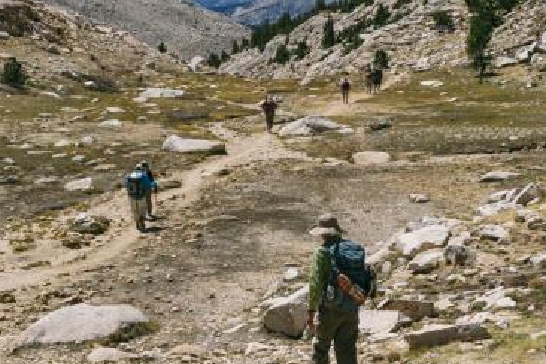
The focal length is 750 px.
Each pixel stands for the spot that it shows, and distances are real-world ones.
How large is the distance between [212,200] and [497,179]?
11070 millimetres

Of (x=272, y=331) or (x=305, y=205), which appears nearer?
(x=272, y=331)

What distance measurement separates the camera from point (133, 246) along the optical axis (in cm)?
2386

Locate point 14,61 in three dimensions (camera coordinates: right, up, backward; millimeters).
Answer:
(-19634, 9111, -56948)

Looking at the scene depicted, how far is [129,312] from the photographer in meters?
17.1

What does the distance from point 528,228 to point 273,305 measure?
7730 millimetres

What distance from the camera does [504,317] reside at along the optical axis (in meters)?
13.5

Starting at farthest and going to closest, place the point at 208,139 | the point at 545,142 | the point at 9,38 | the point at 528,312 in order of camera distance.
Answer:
the point at 9,38, the point at 208,139, the point at 545,142, the point at 528,312

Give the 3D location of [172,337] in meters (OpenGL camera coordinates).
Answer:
(-2.19, -3.39, -16.36)

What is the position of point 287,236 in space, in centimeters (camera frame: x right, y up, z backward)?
(46, -176, -2435)

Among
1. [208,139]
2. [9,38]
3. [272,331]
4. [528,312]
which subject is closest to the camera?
[528,312]

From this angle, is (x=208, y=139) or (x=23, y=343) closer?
(x=23, y=343)

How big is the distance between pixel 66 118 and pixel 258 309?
109 ft

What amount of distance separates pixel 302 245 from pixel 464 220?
16.7 ft

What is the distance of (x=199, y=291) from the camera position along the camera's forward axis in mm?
19386

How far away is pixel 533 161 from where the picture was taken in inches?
1246

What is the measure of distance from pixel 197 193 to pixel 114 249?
749 centimetres

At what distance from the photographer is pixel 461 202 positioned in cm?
2697

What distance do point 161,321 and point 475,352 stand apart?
8192 mm

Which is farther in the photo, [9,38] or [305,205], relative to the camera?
[9,38]

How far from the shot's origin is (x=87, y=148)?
38473mm

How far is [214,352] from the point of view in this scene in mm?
15210

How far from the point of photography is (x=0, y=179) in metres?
31.3
